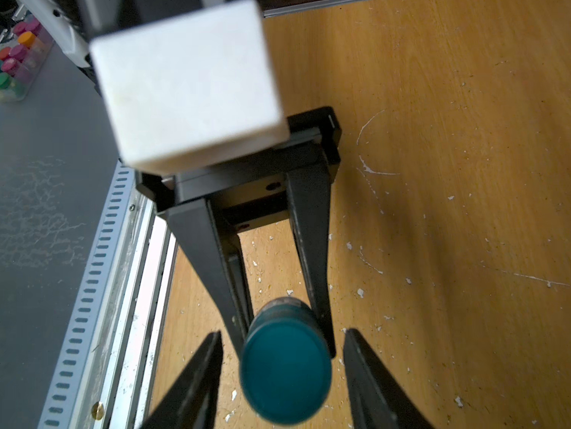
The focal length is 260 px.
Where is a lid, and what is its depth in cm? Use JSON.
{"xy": [285, 370], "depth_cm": 8.6}
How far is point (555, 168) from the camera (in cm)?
29.3
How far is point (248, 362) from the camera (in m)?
0.088
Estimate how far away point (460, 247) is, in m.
0.281
